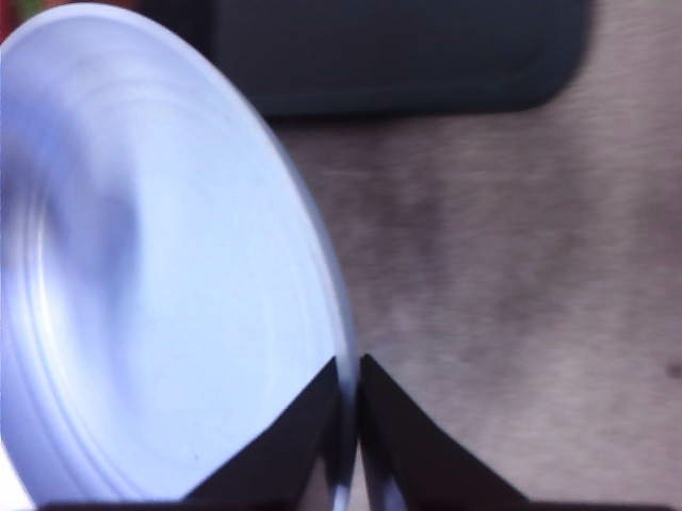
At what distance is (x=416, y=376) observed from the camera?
20.7cm

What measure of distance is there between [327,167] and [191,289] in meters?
0.10

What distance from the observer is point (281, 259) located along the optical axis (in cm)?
13.2

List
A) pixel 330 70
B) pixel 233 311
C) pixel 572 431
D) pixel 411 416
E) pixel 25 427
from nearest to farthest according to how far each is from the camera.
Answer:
pixel 411 416 < pixel 233 311 < pixel 572 431 < pixel 25 427 < pixel 330 70

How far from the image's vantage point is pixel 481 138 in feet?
0.64

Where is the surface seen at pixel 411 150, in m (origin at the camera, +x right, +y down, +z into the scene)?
(0.027, -0.046, 0.213)

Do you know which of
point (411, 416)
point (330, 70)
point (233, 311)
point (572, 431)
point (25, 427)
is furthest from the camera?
point (330, 70)

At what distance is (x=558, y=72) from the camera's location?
0.575 ft

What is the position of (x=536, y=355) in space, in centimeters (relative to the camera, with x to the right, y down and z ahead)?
(7.0, 3.8, 18.1)

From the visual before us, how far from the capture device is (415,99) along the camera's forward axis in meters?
0.21

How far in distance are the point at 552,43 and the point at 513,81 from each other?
0.02 m

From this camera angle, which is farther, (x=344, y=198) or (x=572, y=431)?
(x=344, y=198)

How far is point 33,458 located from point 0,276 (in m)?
0.07

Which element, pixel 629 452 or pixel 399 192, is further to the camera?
pixel 399 192

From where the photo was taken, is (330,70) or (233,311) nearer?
(233,311)

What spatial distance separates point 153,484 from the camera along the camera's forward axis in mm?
172

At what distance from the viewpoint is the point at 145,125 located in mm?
150

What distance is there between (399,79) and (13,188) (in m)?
0.16

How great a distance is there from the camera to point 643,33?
0.17m

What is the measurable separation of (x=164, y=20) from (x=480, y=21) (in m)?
0.19

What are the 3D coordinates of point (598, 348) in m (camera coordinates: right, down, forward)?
(0.087, 0.033, 0.170)

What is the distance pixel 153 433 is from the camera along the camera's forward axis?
17.4 cm
